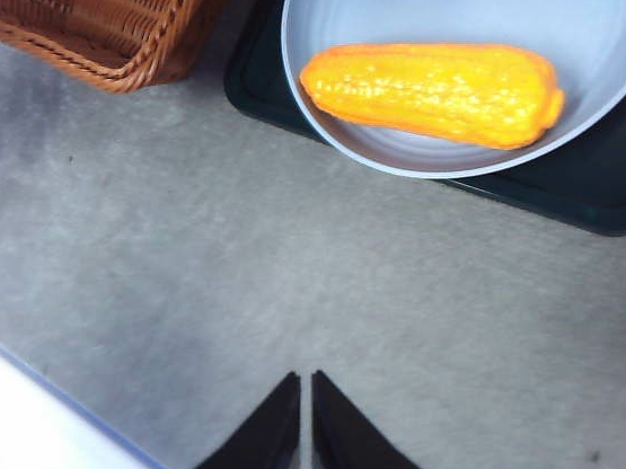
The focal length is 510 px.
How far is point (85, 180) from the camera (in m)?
0.38
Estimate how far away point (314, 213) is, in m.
0.31
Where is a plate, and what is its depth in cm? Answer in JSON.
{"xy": [306, 63], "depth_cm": 30.3}
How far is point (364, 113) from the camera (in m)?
0.28
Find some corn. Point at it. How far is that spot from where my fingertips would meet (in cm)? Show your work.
Where the fingertips would meet: pixel (307, 386), depth ≈ 12.3 cm
Corn: pixel (430, 94), depth ≈ 25.1 cm
Ahead = object depth - fingertip depth = 25.1 - 12.3 = 12.8 cm
Right of the fingertips ≈ 6.2 cm
Down from the fingertips ≈ -11.4 cm
Distance = sqrt(ahead^2 + right^2 + down^2) = sqrt(12.8^2 + 6.2^2 + (-11.4)^2) = 18.2 cm
